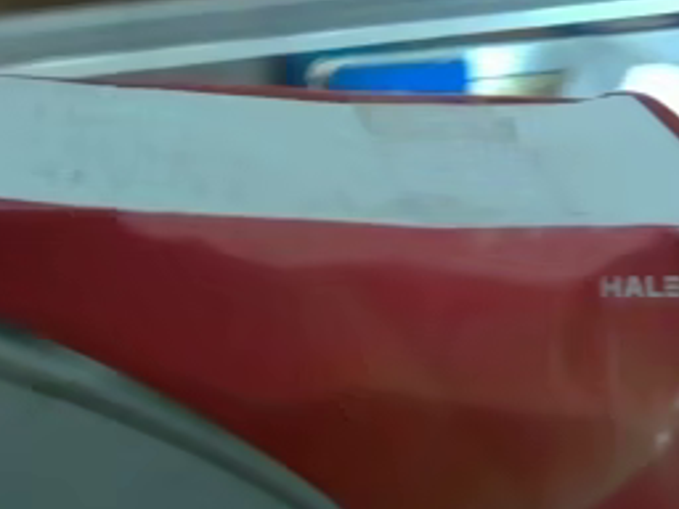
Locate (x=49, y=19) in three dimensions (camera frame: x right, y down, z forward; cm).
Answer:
(-5.8, -4.7, 16.5)

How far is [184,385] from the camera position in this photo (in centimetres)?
5.5

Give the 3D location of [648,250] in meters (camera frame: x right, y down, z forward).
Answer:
(0.020, 0.000, 0.061)

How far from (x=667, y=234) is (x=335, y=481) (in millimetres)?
28

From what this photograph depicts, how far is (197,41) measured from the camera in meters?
0.173

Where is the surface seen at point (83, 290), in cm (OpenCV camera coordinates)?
(-1.6, 0.2, 5.3)

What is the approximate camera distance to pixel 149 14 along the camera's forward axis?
0.169m

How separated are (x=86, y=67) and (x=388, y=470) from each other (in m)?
0.134

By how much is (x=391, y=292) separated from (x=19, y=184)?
2.5 cm

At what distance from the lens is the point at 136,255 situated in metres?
0.053

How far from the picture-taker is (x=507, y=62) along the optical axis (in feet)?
0.555

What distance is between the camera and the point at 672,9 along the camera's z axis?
19.4cm

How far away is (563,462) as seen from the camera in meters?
0.062

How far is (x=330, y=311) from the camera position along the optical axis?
0.056 m

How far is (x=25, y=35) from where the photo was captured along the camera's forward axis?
16.4 centimetres

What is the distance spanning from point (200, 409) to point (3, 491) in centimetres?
1.4

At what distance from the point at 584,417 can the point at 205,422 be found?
1.02 inches
